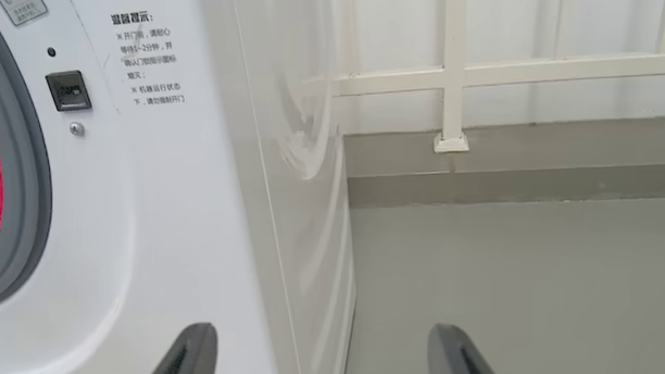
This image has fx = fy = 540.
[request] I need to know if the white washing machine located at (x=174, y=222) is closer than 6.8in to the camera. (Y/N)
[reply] N
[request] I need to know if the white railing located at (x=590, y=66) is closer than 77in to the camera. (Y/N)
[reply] Y
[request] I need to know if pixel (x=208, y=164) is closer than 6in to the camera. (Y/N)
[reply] N
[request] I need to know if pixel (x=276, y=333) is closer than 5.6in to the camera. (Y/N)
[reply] N
